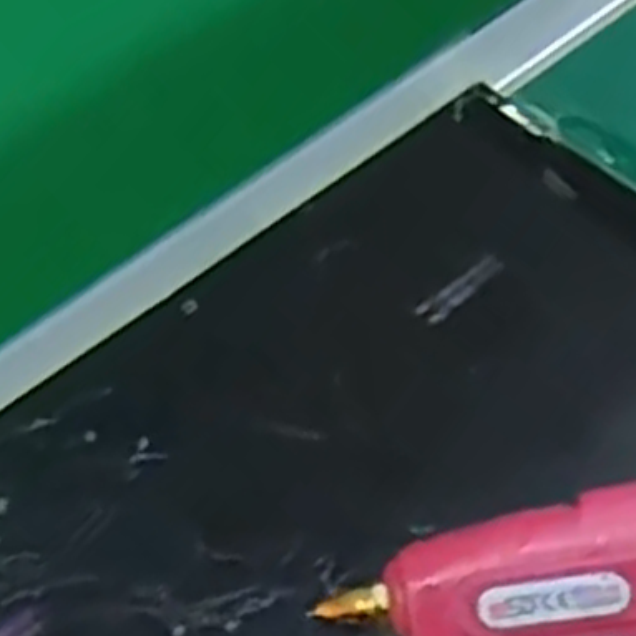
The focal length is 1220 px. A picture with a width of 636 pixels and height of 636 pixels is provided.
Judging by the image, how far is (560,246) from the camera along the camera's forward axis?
560 millimetres

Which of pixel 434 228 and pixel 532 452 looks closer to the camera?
pixel 532 452

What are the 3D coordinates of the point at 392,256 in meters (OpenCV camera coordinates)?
(0.034, -0.028, 0.559)

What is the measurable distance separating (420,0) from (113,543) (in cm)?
116.7

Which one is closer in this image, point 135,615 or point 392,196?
point 135,615

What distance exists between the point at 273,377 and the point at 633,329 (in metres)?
0.157

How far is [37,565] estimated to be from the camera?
0.475 metres

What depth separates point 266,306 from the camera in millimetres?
547

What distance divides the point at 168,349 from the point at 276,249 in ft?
0.229

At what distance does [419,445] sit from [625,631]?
0.562 ft

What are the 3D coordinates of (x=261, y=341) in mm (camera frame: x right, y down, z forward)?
(-25, 10, 536)

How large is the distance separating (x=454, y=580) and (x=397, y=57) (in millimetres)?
1293

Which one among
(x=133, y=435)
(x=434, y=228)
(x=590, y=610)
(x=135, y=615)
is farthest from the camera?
(x=434, y=228)

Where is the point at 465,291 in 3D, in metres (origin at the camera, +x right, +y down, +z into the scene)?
(0.066, -0.012, 0.547)

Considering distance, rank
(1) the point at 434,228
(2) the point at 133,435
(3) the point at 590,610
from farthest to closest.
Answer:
(1) the point at 434,228 > (2) the point at 133,435 > (3) the point at 590,610

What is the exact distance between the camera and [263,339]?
53.7 centimetres

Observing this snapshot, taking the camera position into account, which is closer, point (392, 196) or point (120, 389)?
point (120, 389)

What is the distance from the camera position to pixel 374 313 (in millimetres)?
548

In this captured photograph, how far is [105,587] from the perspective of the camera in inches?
18.41

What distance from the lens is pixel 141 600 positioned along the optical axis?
46.5 cm

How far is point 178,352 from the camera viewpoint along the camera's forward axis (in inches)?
20.94

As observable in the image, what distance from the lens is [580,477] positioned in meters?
0.492
